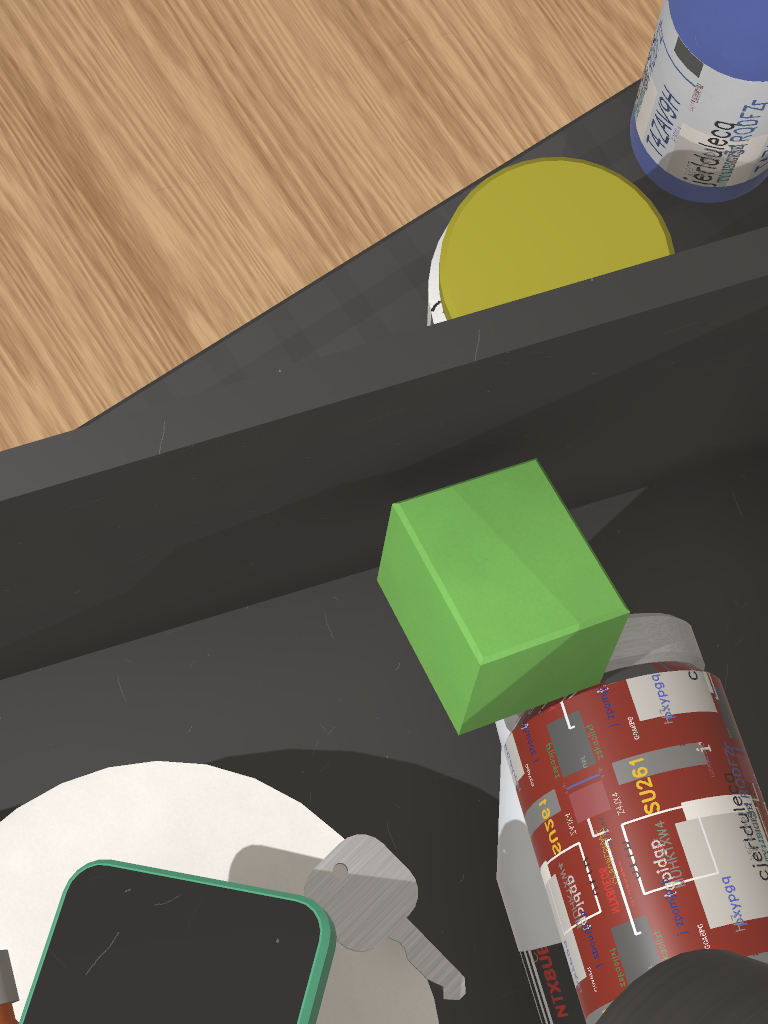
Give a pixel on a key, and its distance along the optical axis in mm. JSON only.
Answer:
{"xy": [378, 907], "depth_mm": 460}

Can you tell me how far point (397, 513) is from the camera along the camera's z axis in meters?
0.462

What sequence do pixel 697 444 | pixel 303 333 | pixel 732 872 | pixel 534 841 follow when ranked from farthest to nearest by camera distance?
1. pixel 303 333
2. pixel 697 444
3. pixel 534 841
4. pixel 732 872

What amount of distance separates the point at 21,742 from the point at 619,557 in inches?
8.35

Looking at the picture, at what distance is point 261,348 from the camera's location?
24.65 inches

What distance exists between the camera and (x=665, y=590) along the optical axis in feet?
1.978

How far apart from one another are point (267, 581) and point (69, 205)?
1.011 m

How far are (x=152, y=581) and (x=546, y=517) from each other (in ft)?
0.409

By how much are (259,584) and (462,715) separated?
0.130 meters

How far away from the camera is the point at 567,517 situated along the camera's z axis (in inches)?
18.33

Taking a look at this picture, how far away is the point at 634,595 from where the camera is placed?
0.603m

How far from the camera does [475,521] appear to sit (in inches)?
18.17

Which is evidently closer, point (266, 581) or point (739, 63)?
point (739, 63)

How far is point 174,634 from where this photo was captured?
60.2 centimetres

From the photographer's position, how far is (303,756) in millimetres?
593

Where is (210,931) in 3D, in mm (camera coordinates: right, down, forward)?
(-41, 98, 414)

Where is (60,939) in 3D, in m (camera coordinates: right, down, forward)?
(-0.077, 0.102, 0.424)

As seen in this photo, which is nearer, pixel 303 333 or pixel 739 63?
pixel 739 63
